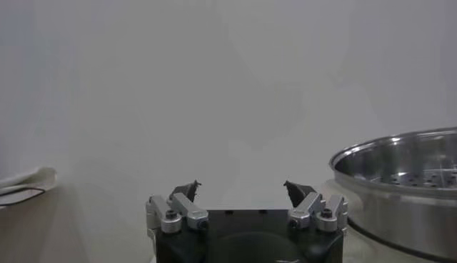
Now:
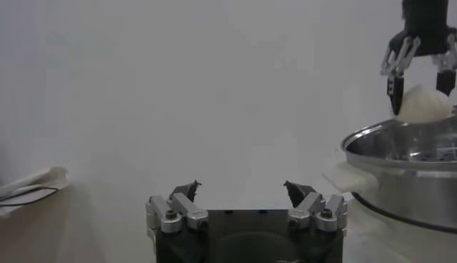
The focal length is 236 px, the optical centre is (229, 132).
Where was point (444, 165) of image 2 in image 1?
[427, 192]
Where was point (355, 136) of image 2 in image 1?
[345, 153]
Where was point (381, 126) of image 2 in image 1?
[370, 144]
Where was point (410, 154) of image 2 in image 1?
[399, 174]
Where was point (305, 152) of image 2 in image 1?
[297, 164]
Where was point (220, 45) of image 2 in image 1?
[217, 53]
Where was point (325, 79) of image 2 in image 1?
[320, 93]
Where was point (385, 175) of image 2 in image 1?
[371, 197]
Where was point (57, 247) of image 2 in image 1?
[41, 249]
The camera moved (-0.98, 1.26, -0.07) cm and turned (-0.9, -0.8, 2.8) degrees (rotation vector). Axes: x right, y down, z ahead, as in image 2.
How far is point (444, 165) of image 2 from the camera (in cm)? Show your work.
Same point in image 1: (427, 192)
Lens distortion: small
Corrected for the turn = (427, 192) rotated by (0.9, 0.8, -2.8) degrees = (435, 179)
Shift in y = 179 − 165 = 14 px
Pixels from centre = 179 − 132 = 47 px
Depth = (focal length × move down − pixels from centre × move ahead) ÷ shift = (236 × 1.26 − 47 × (-0.07)) ÷ 14 = (297.36 − (-3.29)) ÷ 14 = 300.65 ÷ 14 = 21.5 cm
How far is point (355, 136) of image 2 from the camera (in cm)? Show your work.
Same point in image 1: (345, 153)
Lens distortion: small
Corrected for the turn = (345, 153) rotated by (0.9, 0.8, -2.8) degrees = (350, 144)
Shift in y = 144 − 136 = 8 px, too small to triangulate
Depth ≈ 39.2 cm
